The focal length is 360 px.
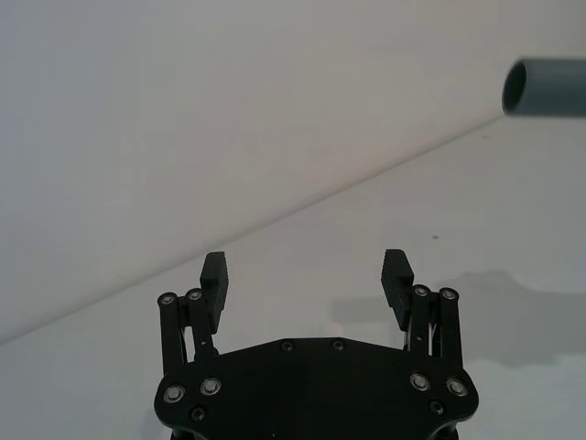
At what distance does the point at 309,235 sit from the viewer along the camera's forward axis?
1.444ft

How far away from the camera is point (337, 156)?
0.48 m

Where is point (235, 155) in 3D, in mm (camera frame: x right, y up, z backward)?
(-64, 75, -410)

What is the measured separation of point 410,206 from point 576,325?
214mm

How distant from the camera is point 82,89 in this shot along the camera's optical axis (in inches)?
12.41

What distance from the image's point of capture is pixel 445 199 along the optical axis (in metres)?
0.44

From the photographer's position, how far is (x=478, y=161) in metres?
0.49

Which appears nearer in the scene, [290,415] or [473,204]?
[290,415]

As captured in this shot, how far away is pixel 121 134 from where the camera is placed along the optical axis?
0.35 meters

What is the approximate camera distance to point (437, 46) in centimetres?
46.7

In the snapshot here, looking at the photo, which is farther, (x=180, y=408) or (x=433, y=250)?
(x=433, y=250)

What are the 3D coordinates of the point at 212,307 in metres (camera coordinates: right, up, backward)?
(-0.032, -0.034, -0.143)

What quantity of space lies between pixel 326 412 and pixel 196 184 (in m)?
0.35

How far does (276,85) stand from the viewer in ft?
1.29

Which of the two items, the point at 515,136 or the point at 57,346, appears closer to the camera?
the point at 57,346

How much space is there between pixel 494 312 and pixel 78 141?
0.40 meters

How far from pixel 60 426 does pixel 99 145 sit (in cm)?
24.2

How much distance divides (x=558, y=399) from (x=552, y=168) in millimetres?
311

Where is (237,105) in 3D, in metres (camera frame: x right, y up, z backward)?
(-0.058, 0.123, -0.385)

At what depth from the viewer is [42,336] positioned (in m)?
0.37

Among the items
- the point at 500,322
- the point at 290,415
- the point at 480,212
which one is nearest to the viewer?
the point at 290,415

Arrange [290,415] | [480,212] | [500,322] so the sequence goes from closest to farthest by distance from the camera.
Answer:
[290,415], [500,322], [480,212]

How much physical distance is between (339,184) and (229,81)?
20.7 cm
